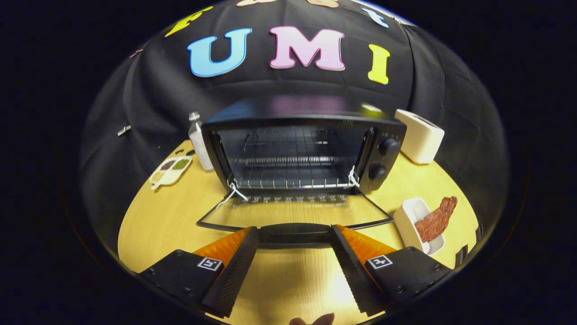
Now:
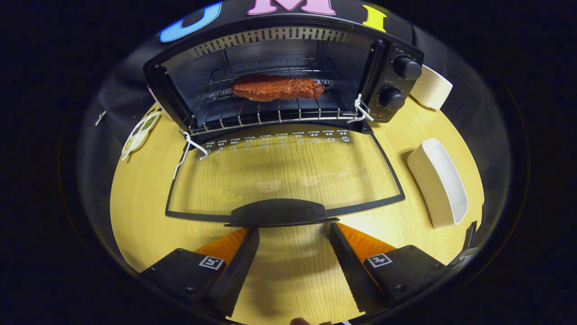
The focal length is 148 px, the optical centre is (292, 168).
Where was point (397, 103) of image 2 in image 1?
[382, 177]
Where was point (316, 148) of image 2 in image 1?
[321, 211]
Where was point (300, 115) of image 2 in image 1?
[312, 184]
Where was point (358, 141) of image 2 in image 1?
[353, 205]
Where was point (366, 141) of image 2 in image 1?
[359, 204]
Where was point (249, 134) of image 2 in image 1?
[277, 194]
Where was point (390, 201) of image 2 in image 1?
hidden
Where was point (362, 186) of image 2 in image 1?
hidden
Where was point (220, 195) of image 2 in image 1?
hidden
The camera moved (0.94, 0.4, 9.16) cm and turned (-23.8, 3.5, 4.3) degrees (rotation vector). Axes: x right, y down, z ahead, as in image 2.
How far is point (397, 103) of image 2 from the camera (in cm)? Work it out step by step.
Match in image 1: (382, 177)
Lens distortion: too large to triangulate
Depth by eye: about 14.1 cm
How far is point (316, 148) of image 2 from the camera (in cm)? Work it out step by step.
Match in image 1: (321, 211)
Lens distortion: too large to triangulate
Depth by eye: about 20.5 cm
